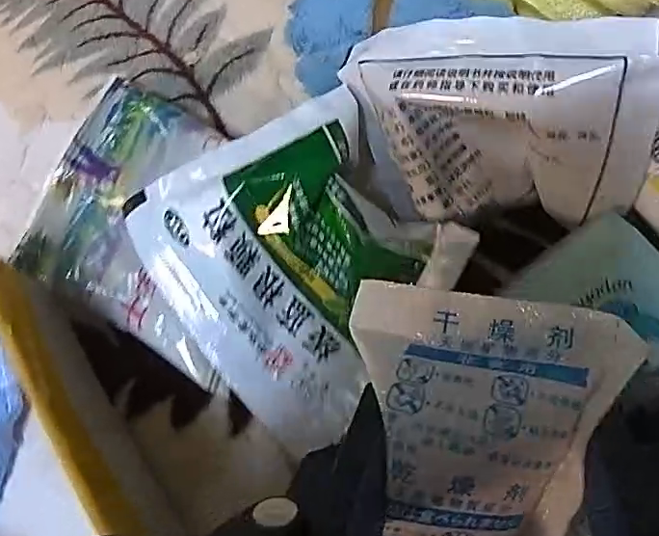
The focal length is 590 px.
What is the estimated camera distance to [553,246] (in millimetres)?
134

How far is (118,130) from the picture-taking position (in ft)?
0.567

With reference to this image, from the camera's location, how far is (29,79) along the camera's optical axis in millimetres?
203

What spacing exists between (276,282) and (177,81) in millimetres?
88

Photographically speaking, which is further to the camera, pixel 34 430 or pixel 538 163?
pixel 34 430

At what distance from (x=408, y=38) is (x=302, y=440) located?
10.1 centimetres

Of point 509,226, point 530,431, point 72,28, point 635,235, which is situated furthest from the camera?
point 72,28

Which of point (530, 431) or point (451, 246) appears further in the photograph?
point (451, 246)

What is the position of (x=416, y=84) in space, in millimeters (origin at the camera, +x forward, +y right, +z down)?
(130, 19, -42)

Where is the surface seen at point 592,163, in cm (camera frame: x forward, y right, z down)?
(12.4, 5.9, -2.4)

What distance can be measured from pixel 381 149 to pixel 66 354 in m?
0.096

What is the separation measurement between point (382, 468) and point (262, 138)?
83 millimetres

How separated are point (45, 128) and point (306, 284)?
0.398 feet

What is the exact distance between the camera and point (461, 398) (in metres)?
0.104

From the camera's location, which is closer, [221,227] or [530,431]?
[530,431]

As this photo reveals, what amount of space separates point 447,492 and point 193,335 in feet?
0.239

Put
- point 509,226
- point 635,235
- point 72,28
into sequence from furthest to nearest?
point 72,28, point 509,226, point 635,235

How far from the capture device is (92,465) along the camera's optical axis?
112 mm

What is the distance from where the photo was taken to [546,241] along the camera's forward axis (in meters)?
0.149

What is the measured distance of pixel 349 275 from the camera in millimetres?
143

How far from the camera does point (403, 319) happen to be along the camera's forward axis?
11.4cm

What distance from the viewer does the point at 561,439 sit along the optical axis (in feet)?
0.325

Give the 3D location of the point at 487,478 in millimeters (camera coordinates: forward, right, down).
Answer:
(103, 28, 40)
